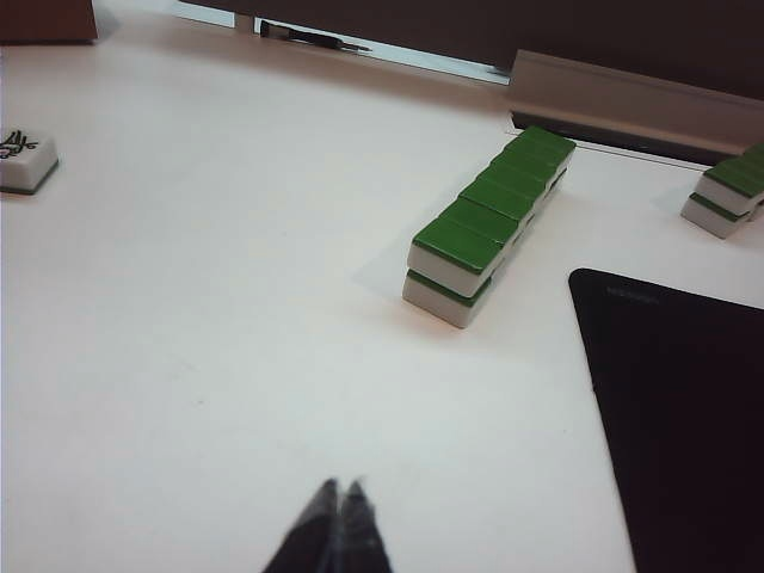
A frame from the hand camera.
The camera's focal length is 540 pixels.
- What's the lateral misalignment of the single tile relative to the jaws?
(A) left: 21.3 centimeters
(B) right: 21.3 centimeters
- A
